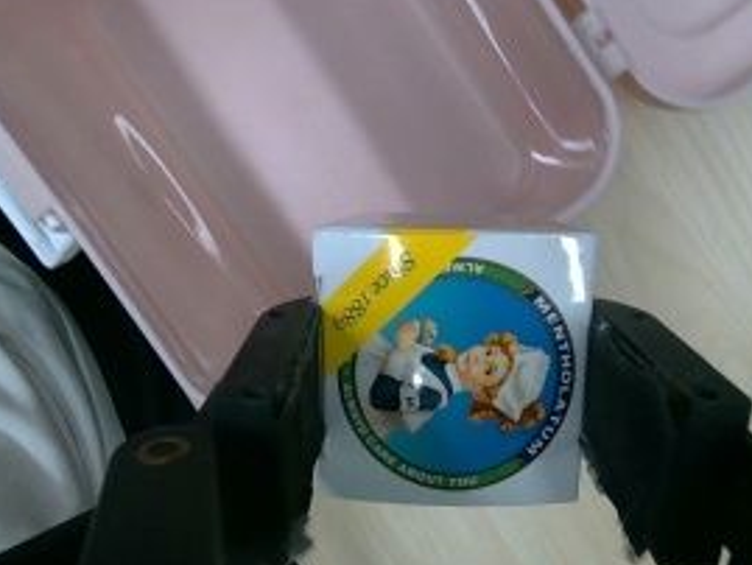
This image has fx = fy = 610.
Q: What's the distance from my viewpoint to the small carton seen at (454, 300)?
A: Around 8.1 centimeters.
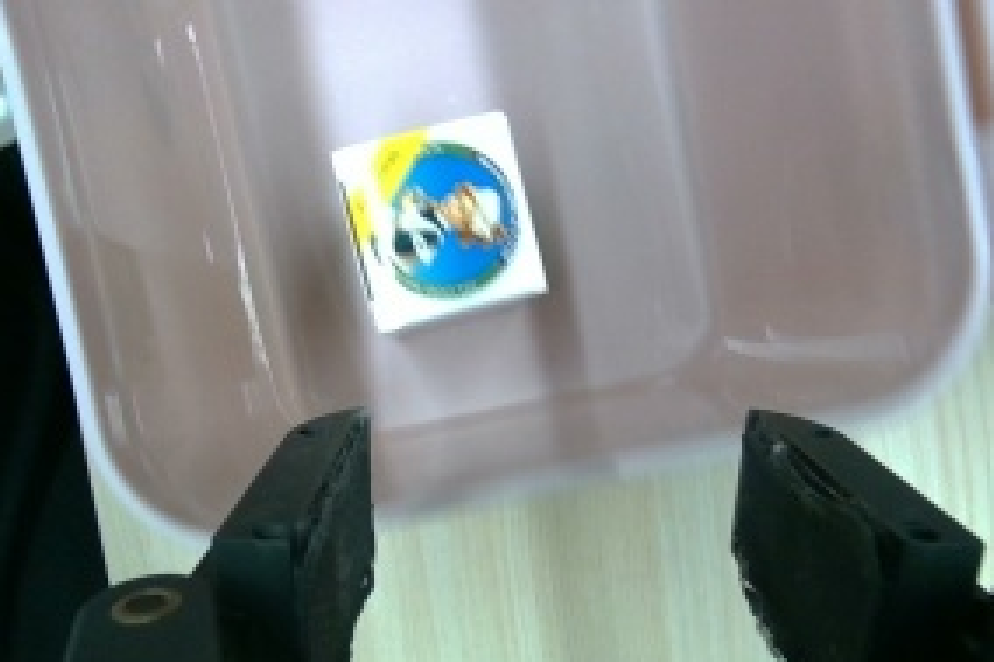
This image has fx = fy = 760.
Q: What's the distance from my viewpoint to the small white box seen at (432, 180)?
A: Around 21.8 centimeters.
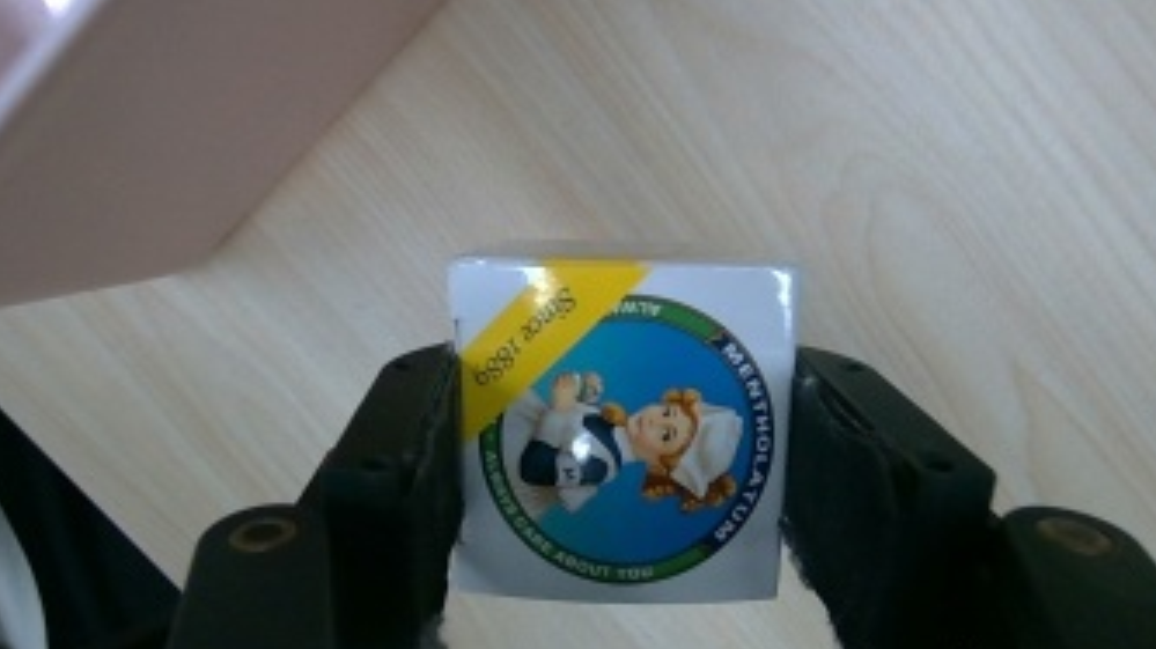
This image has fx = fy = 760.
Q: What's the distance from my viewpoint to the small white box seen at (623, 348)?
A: Around 8.1 centimeters.
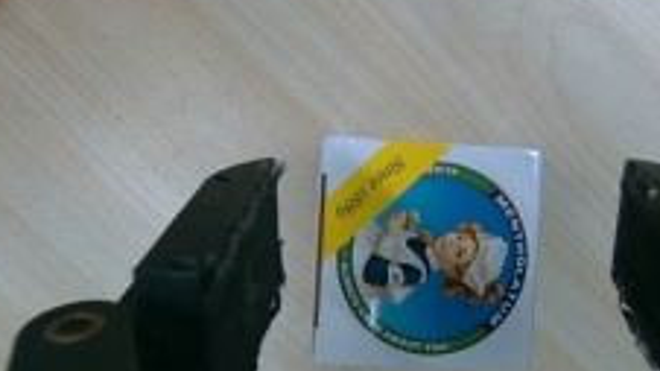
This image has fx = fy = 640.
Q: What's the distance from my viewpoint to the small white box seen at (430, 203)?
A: Around 12.6 centimeters.
